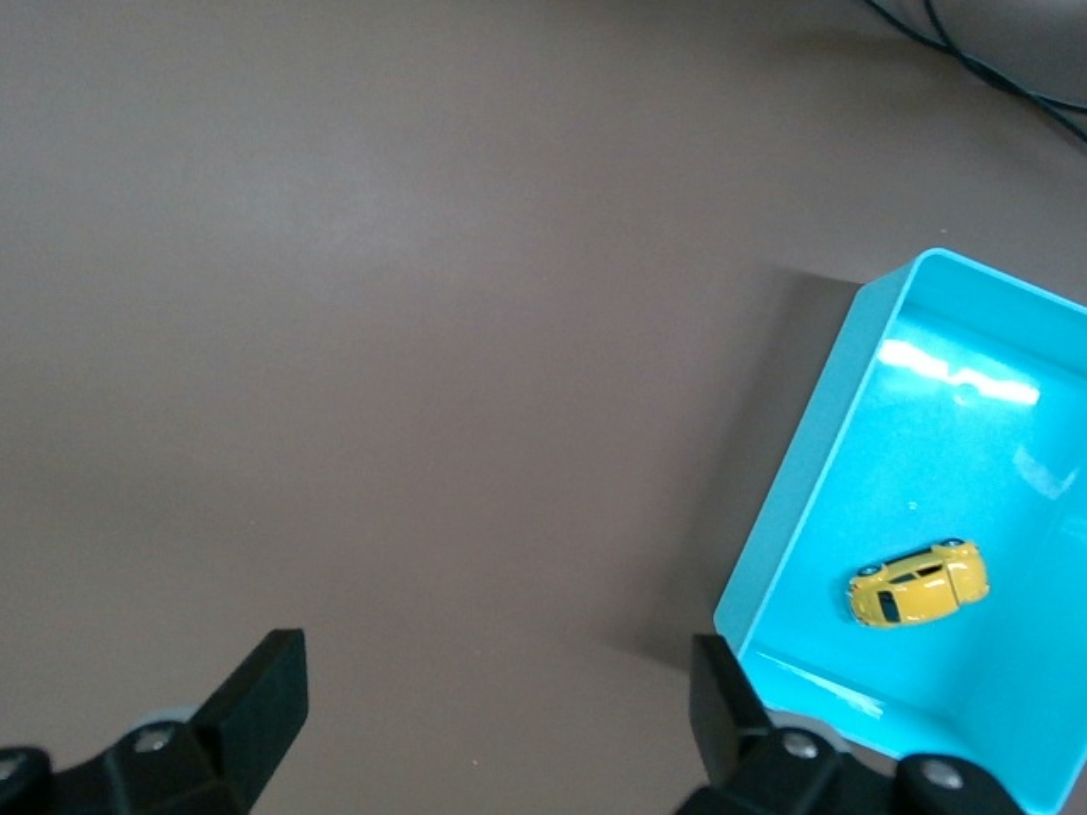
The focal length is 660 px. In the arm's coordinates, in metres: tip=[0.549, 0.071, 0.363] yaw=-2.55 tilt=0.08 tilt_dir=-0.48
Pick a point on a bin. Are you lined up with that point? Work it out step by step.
Bin: at (782, 528)
Where the gripper would land: (548, 463)
Gap right in the image ≈ 0.165 m
Gap up in the image ≈ -0.039 m
Image right, in the arm's axes = (cos(yaw), sin(yaw)) = (cos(-2.55), sin(-2.55)) = (-0.830, -0.558)
Image up, in the arm's axes = (-sin(yaw), cos(yaw)) = (0.558, -0.830)
Move = gap right * image right + gap up * image up = 0.165 * (-0.830, -0.558) + (-0.039) * (0.558, -0.830) = (-0.159, -0.060) m
New position = tip + move = (0.549, 0.071) + (-0.159, -0.060) = (0.390, 0.011) m
Distance to move = sqrt((-0.159)^2 + (-0.060)^2) = 0.170 m
Lined up (within 0.02 m)? 0.170 >= 0.02, so no
